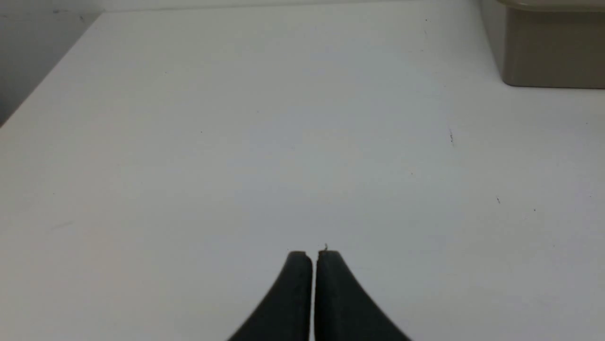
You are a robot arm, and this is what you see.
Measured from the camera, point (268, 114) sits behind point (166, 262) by 10.4 centimeters.
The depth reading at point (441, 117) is 36.2 centimeters.
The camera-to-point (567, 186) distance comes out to 30.3 centimeters.
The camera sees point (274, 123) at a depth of 36.7 centimeters.
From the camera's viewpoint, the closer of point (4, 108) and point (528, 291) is point (528, 291).
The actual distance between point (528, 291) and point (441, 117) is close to 16.4 centimeters.
